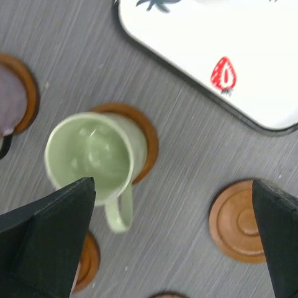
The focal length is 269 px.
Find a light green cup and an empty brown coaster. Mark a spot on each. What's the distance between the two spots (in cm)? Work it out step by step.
Light green cup: at (91, 152), depth ≈ 34.1 cm
Empty brown coaster: at (237, 220), depth ≈ 33.8 cm
Difference across the image ≈ 20.4 cm
Depth difference = 34.1 − 33.8 = 0.3 cm
Total distance = √(difference across the image² + depth difference²) = √(20.4² + 0.3²) = 20.4 cm
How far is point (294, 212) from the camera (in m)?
0.095
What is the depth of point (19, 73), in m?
0.336
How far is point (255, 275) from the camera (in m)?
0.355
